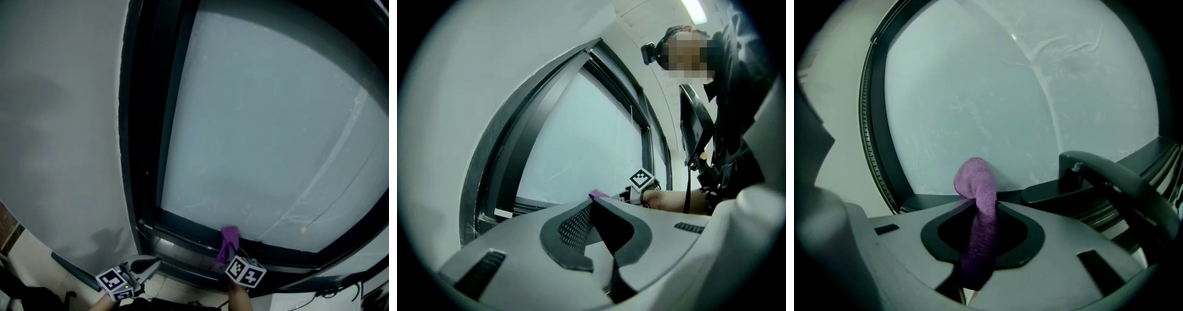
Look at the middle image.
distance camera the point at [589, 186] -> 35.5 centimetres
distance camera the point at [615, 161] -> 50.1 centimetres
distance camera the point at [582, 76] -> 42.9 centimetres
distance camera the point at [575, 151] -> 33.8 centimetres
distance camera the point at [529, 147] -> 16.9 centimetres
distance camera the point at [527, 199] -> 19.3 centimetres
